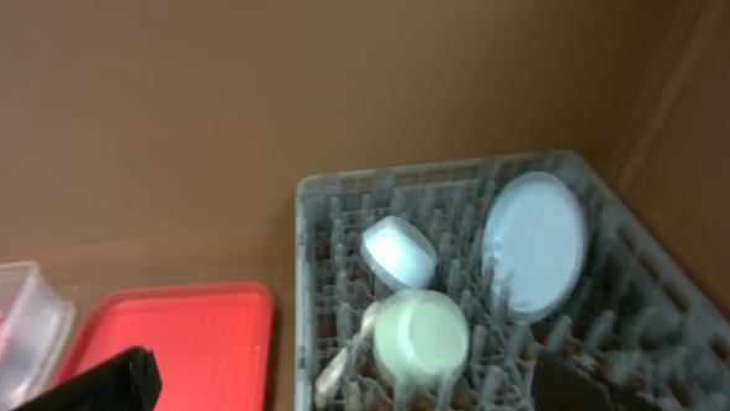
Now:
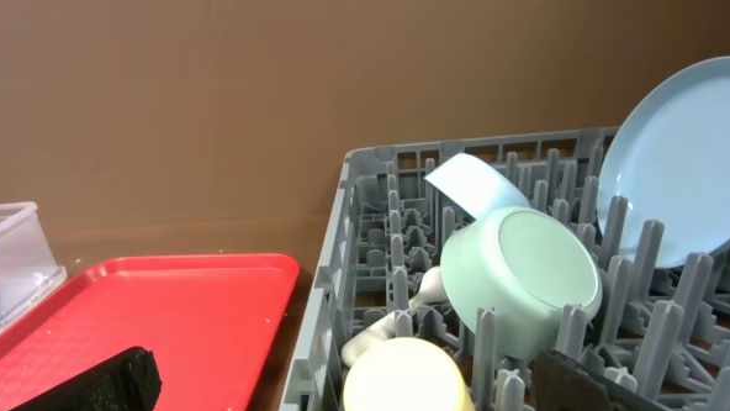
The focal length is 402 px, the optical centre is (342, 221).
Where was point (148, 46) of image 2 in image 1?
[103, 107]
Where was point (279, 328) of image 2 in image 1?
[267, 355]
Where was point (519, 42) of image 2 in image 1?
[438, 98]
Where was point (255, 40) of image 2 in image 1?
[209, 100]
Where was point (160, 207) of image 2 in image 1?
[134, 227]
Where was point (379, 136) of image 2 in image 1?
[323, 167]
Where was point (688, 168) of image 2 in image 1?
[535, 242]
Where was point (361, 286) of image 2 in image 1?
[321, 315]
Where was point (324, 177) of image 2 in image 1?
[279, 197]
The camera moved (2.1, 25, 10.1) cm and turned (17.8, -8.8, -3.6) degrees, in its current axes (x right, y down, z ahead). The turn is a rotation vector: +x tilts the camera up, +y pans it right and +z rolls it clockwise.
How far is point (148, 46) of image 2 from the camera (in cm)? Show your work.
In image 1: (103, 107)
Lens distortion: small
Corrected for the turn = (103, 107) rotated by (-17.8, 8.8, 3.6) degrees = (191, 227)
Disparity in y = 227 - 46 = 181 px
Pixels from centre = 227 - 221 = 6 px
Depth = (focal length * move down - pixels from centre * move ahead) / disparity = (402 * 25 - 6 * 10.1) / 181 = (10050 - 60.6) / 181 = 9989.4 / 181 = 55.2 cm
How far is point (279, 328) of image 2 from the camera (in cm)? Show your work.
In image 1: (267, 355)
Lens distortion: small
Corrected for the turn = (267, 355) rotated by (-17.8, 8.8, 3.6) degrees = (309, 507)
Disparity in y = 507 - 328 = 179 px
Pixels from centre = 507 - 221 = 286 px
Depth = (focal length * move down - pixels from centre * move ahead) / disparity = (402 * 25 - 286 * 10.1) / 179 = (10050 - 2888.6) / 179 = 7161.4 / 179 = 40.0 cm
